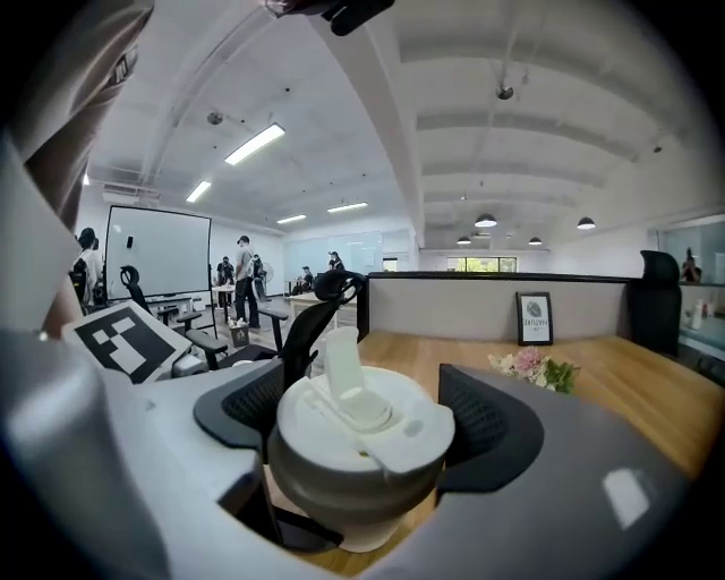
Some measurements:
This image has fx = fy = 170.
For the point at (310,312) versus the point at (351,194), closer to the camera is the point at (310,312).
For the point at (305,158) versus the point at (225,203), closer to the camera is the point at (305,158).
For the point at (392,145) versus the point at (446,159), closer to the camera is the point at (392,145).
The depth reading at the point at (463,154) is 3.01 meters.
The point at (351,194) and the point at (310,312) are 5.47 meters apart.
